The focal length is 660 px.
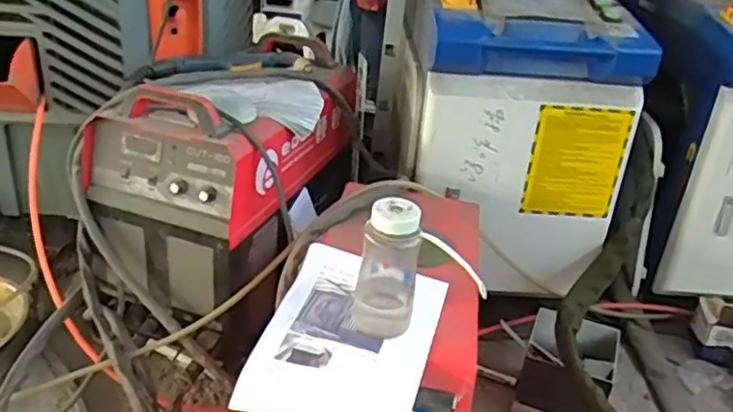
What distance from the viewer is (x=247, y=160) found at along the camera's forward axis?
3.526 feet

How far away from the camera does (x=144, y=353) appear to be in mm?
1184

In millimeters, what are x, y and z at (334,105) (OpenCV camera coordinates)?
(-65, -202, 1333)

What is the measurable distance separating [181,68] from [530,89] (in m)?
0.663

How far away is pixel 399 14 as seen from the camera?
149.5 cm

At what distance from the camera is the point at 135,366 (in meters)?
1.168

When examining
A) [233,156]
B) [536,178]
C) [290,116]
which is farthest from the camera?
[536,178]

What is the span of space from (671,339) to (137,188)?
4.027 ft

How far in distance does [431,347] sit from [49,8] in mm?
938

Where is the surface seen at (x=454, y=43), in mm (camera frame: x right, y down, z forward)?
(159, -292, 1184)

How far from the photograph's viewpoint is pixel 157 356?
1303 mm

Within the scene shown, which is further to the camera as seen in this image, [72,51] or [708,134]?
[708,134]

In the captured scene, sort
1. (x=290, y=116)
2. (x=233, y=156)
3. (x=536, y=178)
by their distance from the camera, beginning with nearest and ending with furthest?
(x=233, y=156), (x=290, y=116), (x=536, y=178)

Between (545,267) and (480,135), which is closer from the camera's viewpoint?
(480,135)

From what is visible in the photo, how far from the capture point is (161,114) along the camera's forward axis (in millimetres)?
1086

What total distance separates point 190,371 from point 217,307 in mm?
132

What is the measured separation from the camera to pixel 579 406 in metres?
1.169

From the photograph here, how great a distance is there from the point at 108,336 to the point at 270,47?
2.248 ft

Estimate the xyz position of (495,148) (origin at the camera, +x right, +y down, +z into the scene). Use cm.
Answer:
(25.1, -11.2, 128.0)

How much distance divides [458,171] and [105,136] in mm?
652

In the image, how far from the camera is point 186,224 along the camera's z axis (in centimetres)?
110.3

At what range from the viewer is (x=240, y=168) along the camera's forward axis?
1.076 m
